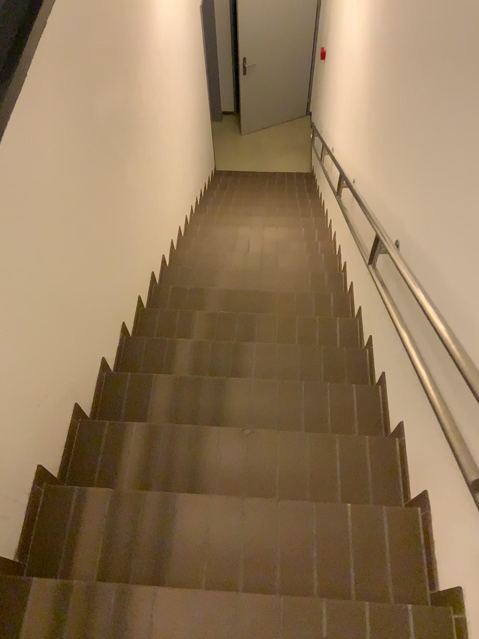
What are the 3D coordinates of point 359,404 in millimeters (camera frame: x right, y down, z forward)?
(497, 376, 2174)

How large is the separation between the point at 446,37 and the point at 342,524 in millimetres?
1441

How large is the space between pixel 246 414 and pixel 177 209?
7.63 ft

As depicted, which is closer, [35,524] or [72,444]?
[35,524]

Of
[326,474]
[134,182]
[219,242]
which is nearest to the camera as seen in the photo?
[326,474]

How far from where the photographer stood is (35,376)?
160 cm

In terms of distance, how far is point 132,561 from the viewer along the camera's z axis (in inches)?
60.3

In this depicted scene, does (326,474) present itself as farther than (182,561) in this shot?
Yes

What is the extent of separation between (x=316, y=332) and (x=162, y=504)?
141cm

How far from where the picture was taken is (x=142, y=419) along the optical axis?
6.84 feet

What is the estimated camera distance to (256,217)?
15.3 ft

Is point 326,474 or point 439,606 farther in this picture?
point 326,474

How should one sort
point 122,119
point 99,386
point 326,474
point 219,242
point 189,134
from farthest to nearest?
1. point 189,134
2. point 219,242
3. point 122,119
4. point 99,386
5. point 326,474

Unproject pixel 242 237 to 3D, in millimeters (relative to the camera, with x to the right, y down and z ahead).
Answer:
(28, -599, 4168)

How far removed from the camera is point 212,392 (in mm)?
2219

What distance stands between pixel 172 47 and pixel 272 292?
1837 millimetres

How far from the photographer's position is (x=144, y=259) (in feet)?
9.98

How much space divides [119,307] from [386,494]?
1469 millimetres

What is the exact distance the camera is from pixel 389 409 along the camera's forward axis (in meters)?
1.95

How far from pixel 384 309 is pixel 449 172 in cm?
76

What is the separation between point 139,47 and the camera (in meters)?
2.73

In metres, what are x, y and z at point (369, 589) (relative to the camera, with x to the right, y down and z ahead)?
(0.37, 0.77, 1.48)

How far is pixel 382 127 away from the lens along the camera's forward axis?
2322 millimetres
